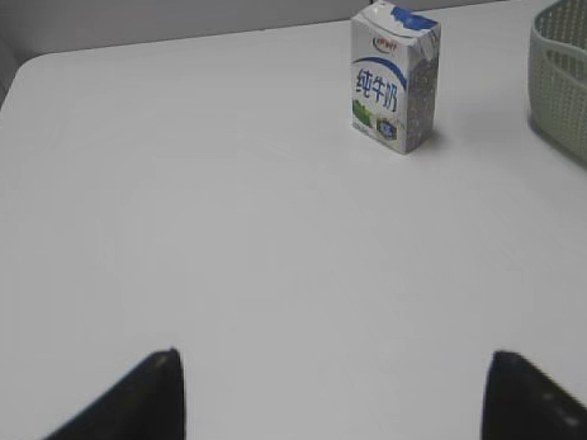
Measured from the camera, the closer of the spot at pixel (1, 233) and the spot at pixel (429, 427) is the spot at pixel (429, 427).
Measured from the camera, the closer of the spot at pixel (302, 38) and the spot at pixel (526, 261) is the spot at pixel (526, 261).
Measured from the camera, the closer of the spot at pixel (470, 9) and the spot at pixel (228, 104) is the spot at pixel (228, 104).
The range from the camera to the spot at pixel (488, 33) is 64 centimetres.
Measured point to point, the spot at pixel (1, 233) and the spot at pixel (488, 33) are 49 centimetres apart.
